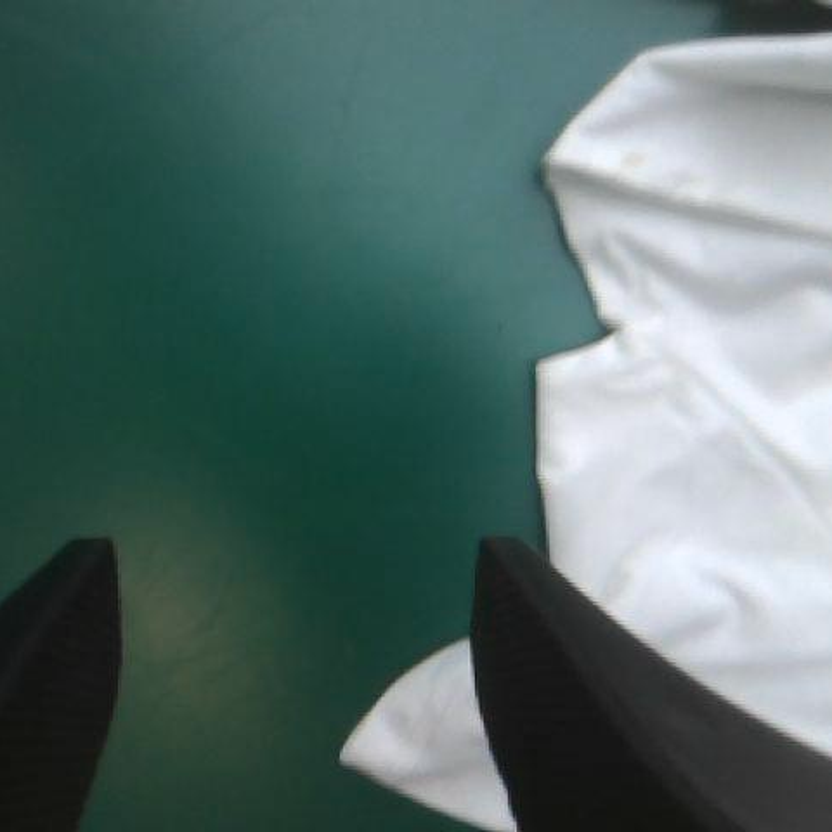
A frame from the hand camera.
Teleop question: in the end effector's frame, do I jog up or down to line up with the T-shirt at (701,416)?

down

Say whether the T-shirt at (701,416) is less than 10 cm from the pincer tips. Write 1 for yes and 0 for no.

0

